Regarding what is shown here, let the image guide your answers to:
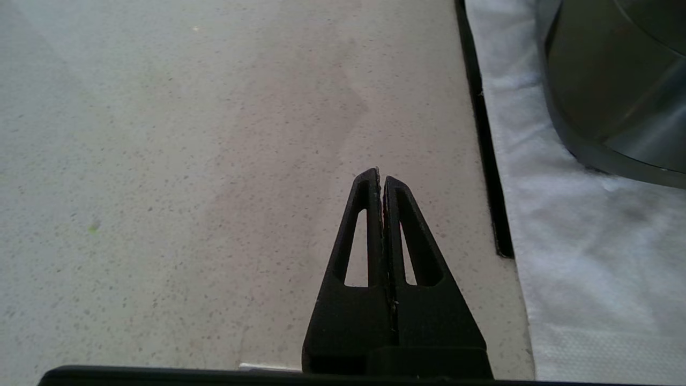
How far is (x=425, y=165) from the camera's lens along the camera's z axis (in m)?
0.354

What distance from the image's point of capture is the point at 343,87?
0.409 meters

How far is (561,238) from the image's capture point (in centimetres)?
30.7

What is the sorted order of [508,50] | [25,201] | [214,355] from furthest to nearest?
[508,50] → [25,201] → [214,355]

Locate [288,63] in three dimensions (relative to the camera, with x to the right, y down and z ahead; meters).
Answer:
(-0.069, -0.165, 0.429)

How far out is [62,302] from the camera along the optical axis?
275 millimetres

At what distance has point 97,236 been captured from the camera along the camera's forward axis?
0.998 ft

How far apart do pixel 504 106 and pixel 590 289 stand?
0.674ft

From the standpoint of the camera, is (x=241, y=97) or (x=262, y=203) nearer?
(x=262, y=203)

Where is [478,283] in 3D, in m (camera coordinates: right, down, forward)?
(0.112, 0.072, 0.292)

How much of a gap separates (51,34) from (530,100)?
594 millimetres

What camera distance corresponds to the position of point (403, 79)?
0.421 metres

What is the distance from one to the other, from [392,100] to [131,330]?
335 millimetres

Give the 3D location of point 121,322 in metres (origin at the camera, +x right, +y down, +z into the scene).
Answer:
(-0.173, 0.097, 0.269)

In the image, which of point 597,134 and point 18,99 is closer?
point 597,134

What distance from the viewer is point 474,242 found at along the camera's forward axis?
311 mm

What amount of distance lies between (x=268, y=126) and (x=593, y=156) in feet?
1.022

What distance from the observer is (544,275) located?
0.293m

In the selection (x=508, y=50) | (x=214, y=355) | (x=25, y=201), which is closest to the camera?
(x=214, y=355)

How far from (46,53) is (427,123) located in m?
0.467

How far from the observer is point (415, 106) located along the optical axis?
39.8cm
